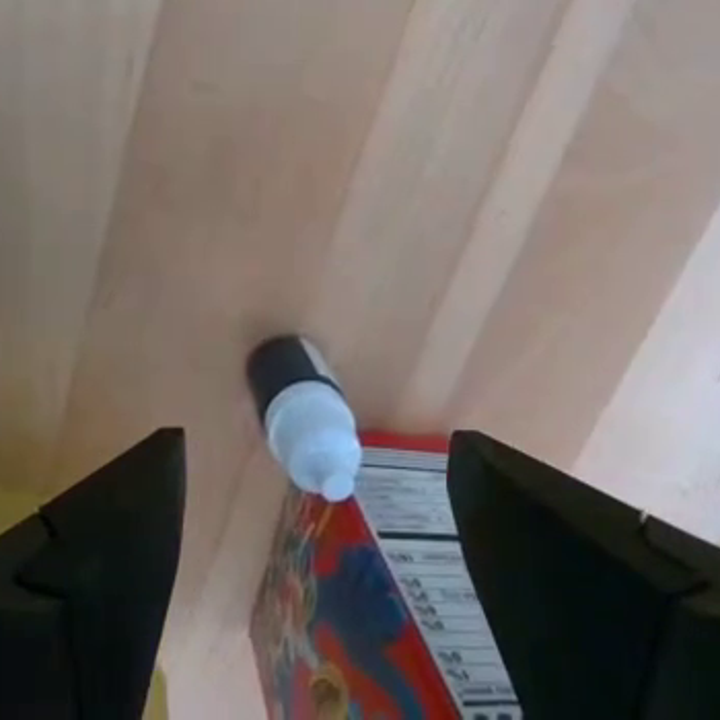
For the TCP to aim directly at the red carton located at [358, 583], the required in-plane correction is 1 centimetre right and 3 centimetres down.
The along-axis distance from the fingertips to the small white-capped bottle located at [299, 404] works out to 2 centimetres.
The approach depth from the fingertips to the red carton located at [358, 583] is about 1 centimetre.
